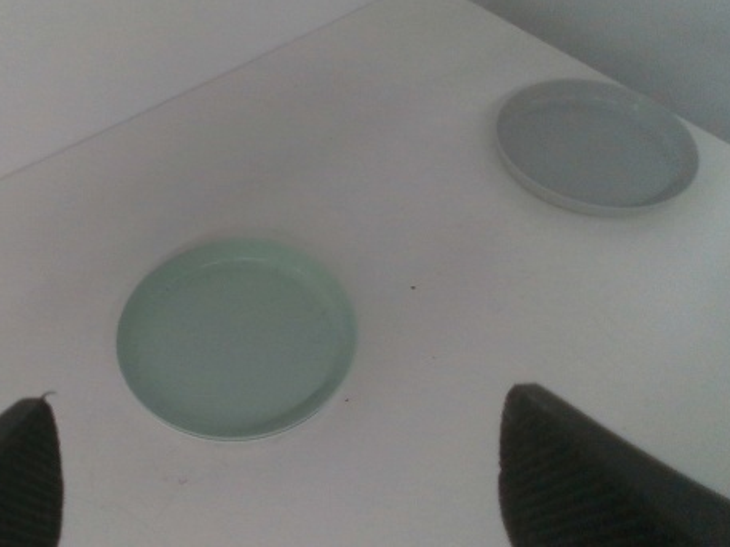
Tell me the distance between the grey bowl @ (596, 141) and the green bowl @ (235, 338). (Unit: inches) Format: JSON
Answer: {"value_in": 16.0}
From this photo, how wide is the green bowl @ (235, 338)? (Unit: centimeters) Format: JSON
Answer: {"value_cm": 18.5}
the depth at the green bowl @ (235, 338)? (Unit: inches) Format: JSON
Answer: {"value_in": 22.4}
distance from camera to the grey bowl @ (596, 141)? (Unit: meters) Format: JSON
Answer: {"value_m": 0.698}
